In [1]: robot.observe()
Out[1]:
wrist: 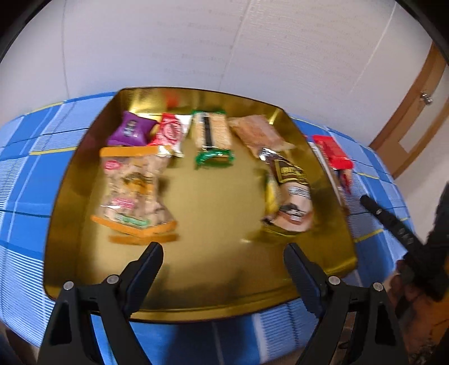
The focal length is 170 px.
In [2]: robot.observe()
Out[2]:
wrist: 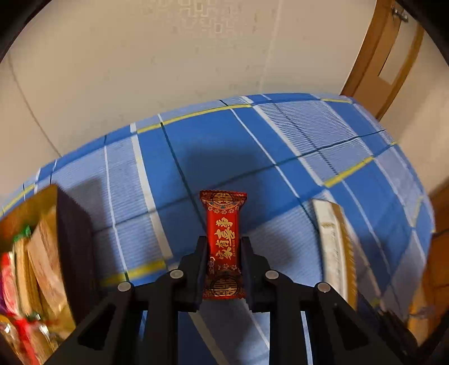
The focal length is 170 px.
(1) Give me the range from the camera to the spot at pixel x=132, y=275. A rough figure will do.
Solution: 12cm.
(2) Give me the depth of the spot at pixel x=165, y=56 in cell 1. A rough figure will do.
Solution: 26cm.
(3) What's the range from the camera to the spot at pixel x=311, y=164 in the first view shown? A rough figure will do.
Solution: 21cm.
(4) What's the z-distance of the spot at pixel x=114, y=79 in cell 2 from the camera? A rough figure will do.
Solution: 16cm.
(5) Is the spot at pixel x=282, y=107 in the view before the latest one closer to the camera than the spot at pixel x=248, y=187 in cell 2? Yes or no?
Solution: No.
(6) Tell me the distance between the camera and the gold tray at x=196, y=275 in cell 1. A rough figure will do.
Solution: 14cm.
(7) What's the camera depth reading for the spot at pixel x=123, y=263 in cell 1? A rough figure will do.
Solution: 13cm.
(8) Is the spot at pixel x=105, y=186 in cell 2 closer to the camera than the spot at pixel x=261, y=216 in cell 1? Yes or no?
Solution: Yes.
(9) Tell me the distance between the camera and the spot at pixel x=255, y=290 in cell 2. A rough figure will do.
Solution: 7cm.
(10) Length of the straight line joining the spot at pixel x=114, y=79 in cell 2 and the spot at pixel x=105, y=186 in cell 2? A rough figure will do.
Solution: 15cm.
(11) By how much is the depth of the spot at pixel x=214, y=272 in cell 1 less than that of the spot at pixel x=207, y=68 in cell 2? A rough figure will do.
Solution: 7cm.
